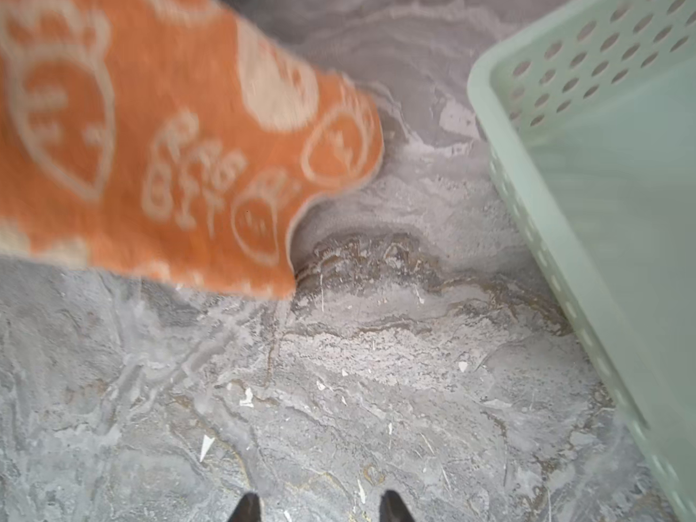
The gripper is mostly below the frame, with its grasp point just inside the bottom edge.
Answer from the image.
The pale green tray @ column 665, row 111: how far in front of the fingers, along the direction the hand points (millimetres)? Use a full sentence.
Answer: The gripper's remaining advance to be level with the pale green tray is 166 mm.
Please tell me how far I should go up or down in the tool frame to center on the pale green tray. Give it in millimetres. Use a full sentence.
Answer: Looking through the wrist camera, the vertical separation between the gripper's forward line and the pale green tray is 89 mm up.
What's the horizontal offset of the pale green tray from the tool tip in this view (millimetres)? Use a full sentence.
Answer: The left-right offset of the pale green tray with respect to the end effector is 201 mm to the right.
